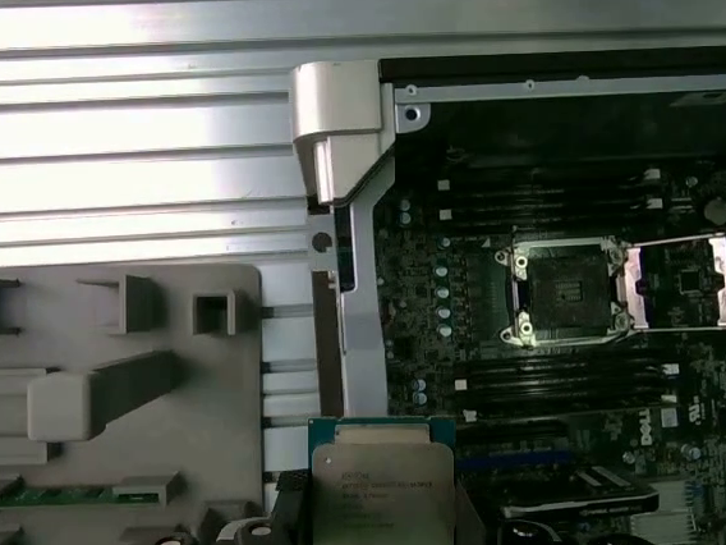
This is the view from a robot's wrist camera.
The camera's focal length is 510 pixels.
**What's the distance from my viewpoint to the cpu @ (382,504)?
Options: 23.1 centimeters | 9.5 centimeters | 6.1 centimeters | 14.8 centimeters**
14.8 centimeters

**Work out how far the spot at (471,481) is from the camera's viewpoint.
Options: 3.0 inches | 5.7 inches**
5.7 inches

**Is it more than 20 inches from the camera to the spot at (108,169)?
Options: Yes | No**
No

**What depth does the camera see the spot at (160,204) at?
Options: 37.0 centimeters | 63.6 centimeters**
37.0 centimeters

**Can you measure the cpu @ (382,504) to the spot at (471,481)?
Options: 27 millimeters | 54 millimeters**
27 millimeters

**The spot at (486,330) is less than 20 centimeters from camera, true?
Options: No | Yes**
No

